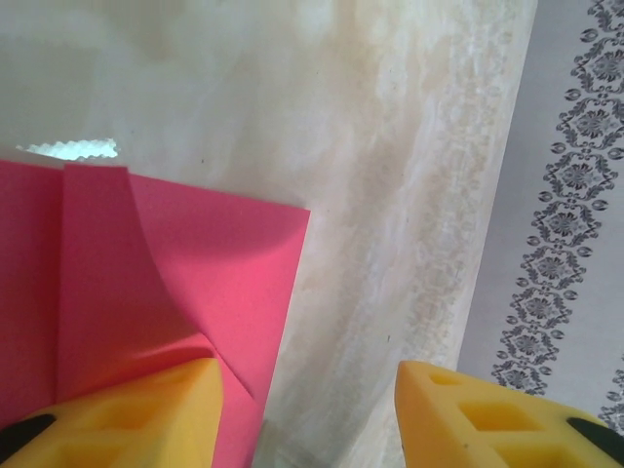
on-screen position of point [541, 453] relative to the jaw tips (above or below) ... below
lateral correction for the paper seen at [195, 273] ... left
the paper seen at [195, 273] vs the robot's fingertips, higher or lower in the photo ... higher
